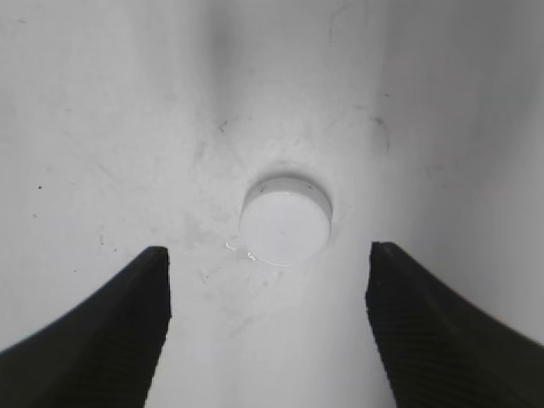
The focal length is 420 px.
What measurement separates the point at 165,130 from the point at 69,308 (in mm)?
125

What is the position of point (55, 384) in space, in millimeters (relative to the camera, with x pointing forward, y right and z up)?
(61, -32, -28)

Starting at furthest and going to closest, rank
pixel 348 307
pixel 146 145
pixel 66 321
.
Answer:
pixel 348 307 → pixel 146 145 → pixel 66 321

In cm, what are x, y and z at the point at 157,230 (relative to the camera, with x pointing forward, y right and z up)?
(19.6, -5.5, -2.0)

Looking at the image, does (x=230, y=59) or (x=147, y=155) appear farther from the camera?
(x=147, y=155)

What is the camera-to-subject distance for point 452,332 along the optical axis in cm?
7.6

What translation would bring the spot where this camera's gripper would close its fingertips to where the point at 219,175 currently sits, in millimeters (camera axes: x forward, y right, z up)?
(58, -22, 31)

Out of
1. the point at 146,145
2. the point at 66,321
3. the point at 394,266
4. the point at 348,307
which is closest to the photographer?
the point at 66,321

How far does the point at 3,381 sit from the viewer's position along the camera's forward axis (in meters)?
0.062

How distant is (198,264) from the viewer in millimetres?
203

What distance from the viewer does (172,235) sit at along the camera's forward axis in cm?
19.7

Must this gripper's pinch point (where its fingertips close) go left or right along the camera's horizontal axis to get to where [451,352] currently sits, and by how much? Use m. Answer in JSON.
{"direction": "right", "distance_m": 0.032}

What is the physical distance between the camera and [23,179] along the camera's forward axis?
0.190 m

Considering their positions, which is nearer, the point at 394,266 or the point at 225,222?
the point at 394,266

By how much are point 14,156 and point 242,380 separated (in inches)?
6.54

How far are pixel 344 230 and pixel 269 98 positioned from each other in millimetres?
67

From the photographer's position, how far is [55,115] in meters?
0.174

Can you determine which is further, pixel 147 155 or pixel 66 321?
pixel 147 155

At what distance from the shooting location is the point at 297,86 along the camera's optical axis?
15.7 centimetres

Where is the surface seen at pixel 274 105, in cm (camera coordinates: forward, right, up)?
(16.2, 0.0, 3.2)

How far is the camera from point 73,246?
0.206m

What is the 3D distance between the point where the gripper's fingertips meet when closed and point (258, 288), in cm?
8.9

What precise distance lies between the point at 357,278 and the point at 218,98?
104 mm

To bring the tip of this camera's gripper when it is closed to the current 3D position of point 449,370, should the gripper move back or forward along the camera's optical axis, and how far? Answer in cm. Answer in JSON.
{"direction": "back", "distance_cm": 4.8}

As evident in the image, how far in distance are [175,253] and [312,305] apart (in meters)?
0.072

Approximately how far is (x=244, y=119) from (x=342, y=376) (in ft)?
0.500

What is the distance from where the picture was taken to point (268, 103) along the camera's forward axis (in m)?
0.162
